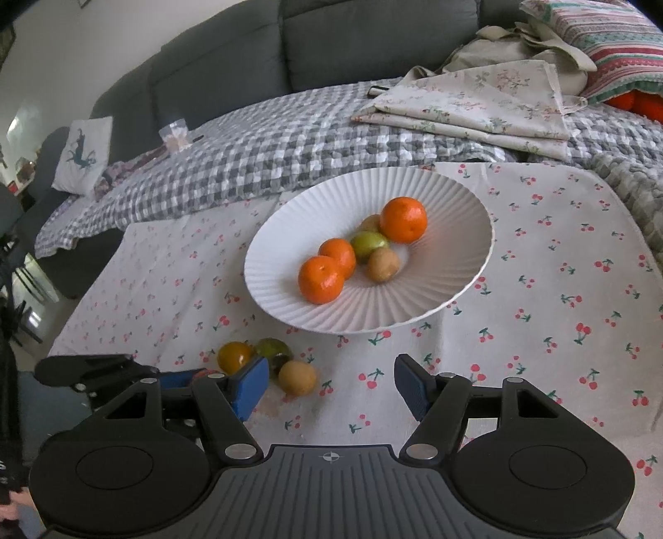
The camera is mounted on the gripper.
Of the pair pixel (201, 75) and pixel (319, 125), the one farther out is pixel (201, 75).
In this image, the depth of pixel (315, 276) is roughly 22 cm.
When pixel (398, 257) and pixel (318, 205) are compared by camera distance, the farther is pixel (318, 205).
